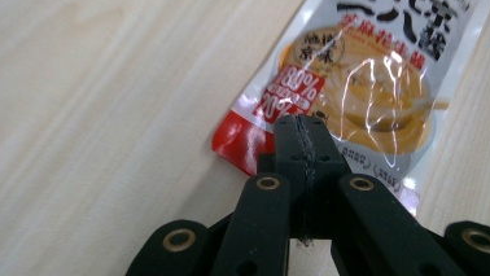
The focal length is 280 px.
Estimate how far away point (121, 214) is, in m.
0.117
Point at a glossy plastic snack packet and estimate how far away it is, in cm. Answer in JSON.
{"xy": [362, 66], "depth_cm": 13.3}
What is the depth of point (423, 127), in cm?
13.8
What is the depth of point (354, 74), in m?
0.132
